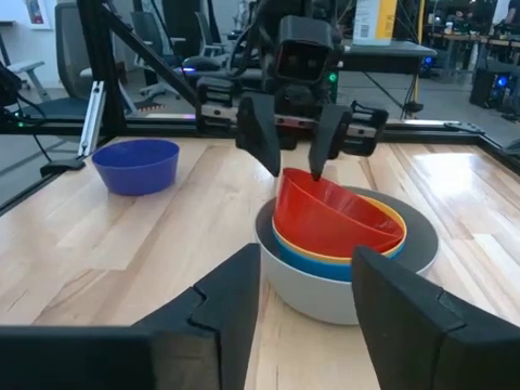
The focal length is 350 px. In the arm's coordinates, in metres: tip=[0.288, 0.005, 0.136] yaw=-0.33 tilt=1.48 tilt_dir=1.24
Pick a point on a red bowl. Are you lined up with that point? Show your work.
Red bowl: at (329, 221)
Going straight down, the gripper lands: below the picture
Gap right in the picture ≈ 0.025 m
Gap up in the picture ≈ 0.121 m
Picture right, in the arm's axes = (cos(yaw), sin(yaw)) = (cos(-0.33), sin(-0.33)) = (0.946, -0.324)
Picture up, in the arm's axes = (-sin(yaw), cos(yaw)) = (0.324, 0.946)
Move = gap right · picture right + gap up · picture up = 0.025 · (0.946, -0.324) + 0.121 · (0.324, 0.946) = (0.063, 0.106) m
New position = tip + move = (0.288, 0.005) + (0.063, 0.106) = (0.351, 0.111) m
Distance to move = √(0.063² + 0.106²) = 0.123 m
Lined up (within 0.02 m)? 0.123 ≥ 0.02, so no
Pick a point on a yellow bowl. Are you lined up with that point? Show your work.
Yellow bowl: at (380, 205)
Going straight down, the gripper lands: below the picture
Gap right in the picture ≈ 0.077 m
Gap up in the picture ≈ 0.180 m
Picture right, in the arm's axes = (cos(yaw), sin(yaw)) = (cos(-0.33), sin(-0.33)) = (0.946, -0.324)
Picture up, in the arm's axes = (-sin(yaw), cos(yaw)) = (0.324, 0.946)
Move = gap right · picture right + gap up · picture up = 0.077 · (0.946, -0.324) + 0.180 · (0.324, 0.946) = (0.131, 0.145) m
New position = tip + move = (0.288, 0.005) + (0.131, 0.145) = (0.419, 0.150) m
Distance to move = √(0.131² + 0.145²) = 0.195 m
Lined up (within 0.02 m)? 0.195 ≥ 0.02, so no
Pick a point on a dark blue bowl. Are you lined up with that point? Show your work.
Dark blue bowl: at (132, 179)
Going straight down, the gripper lands: below the picture
Gap right in the picture ≈ -0.198 m
Gap up in the picture ≈ 0.324 m
Picture right, in the arm's axes = (cos(yaw), sin(yaw)) = (cos(-0.33), sin(-0.33)) = (0.946, -0.324)
Picture up, in the arm's axes = (-sin(yaw), cos(yaw)) = (0.324, 0.946)
Move = gap right · picture right + gap up · picture up = -0.198 · (0.946, -0.324) + 0.324 · (0.324, 0.946) = (-0.082, 0.371) m
New position = tip + move = (0.288, 0.005) + (-0.082, 0.371) = (0.206, 0.376) m
Distance to move = √((-0.082)² + 0.371²) = 0.380 m
Lined up (within 0.02 m)? 0.380 ≥ 0.02, so no
